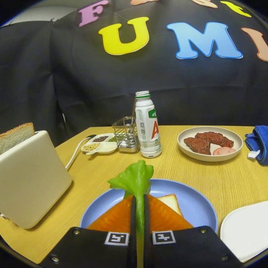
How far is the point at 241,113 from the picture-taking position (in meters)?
0.52

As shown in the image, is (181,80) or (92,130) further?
(92,130)

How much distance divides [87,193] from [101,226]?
0.723 feet

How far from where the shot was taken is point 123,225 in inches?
3.07

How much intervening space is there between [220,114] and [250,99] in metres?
0.20

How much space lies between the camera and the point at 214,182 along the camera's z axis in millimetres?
230

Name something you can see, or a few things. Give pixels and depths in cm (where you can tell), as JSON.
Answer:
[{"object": "wire holder", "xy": [125, 134]}, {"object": "empty white tray", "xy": [254, 228]}, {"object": "white bottle", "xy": [147, 127], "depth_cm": 34.9}, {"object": "cream toaster", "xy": [23, 180]}, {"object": "bread slice", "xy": [13, 138]}, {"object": "blue plate", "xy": [197, 205], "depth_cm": 16.8}]

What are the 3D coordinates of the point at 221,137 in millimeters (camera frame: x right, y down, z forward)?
(275, 7, 367)

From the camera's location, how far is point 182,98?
0.62 meters

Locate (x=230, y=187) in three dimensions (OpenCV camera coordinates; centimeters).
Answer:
(19.2, 11.9, 19.9)

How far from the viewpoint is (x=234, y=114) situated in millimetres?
541

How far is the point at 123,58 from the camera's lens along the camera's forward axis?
63.3 centimetres

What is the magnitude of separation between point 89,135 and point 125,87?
350 mm

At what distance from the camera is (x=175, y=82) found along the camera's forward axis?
23.63 inches

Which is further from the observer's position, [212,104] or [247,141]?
[212,104]

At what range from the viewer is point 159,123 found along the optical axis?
71.0cm

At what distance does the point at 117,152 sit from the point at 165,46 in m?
0.63

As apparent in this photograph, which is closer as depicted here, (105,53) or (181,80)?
(181,80)
